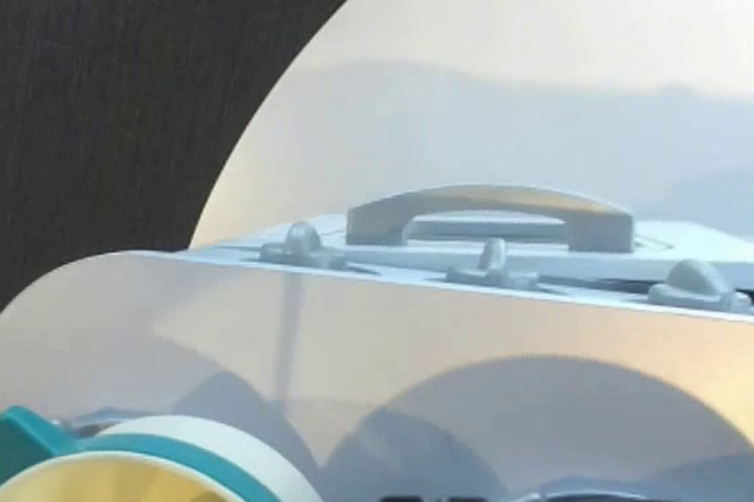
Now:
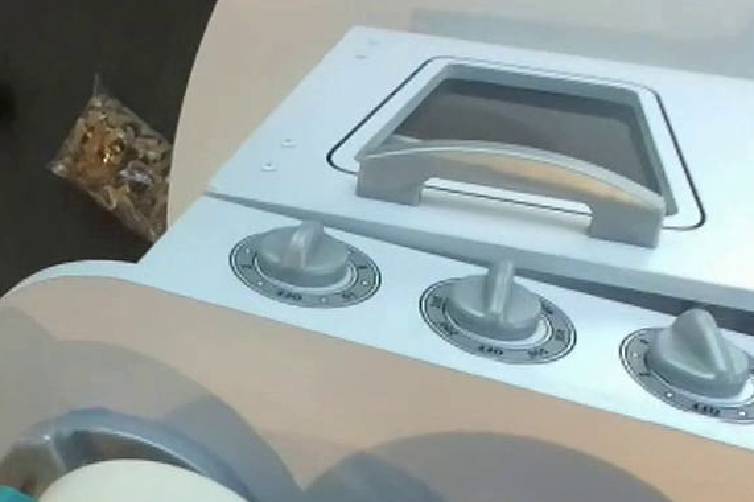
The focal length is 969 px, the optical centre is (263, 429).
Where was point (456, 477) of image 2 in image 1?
[482, 418]
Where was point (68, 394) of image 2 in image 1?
[77, 397]
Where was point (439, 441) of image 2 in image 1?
[459, 379]
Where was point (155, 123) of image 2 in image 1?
hidden
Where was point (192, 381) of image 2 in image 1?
[205, 356]
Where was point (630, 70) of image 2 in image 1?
hidden
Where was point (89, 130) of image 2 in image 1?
hidden
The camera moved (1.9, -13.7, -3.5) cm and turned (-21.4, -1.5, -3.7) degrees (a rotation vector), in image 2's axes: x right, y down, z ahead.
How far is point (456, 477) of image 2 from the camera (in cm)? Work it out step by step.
Match in image 1: (482, 418)
Lens distortion: small
Without the rotation = (482, 418) rotated by (21.4, 1.5, 3.7) degrees = (540, 52)
Shift in y = 52 - 477 = -425 px
Pixels from centre = 52 - 429 = -377 px
Depth = (focal length * move down - pixels from centre * move ahead) / shift = (969 * (-13.7) - (-377) * (-3.5)) / (-425) = (-13275.3 - 1319.5) / (-425) = -14594.8 / (-425) = 34.3 cm
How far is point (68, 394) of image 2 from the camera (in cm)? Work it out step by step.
Match in image 1: (77, 397)
Lens distortion: small
Without the rotation = (77, 397) rotated by (21.4, 1.5, 3.7) degrees = (103, 0)
Shift in y = 0 - 394 = -394 px
Pixels from centre = 0 - 429 = -429 px
Depth = (focal length * move down - pixels from centre * move ahead) / shift = (969 * (-13.7) - (-429) * (-3.5)) / (-394) = (-13275.3 - 1501.5) / (-394) = -14776.8 / (-394) = 37.5 cm
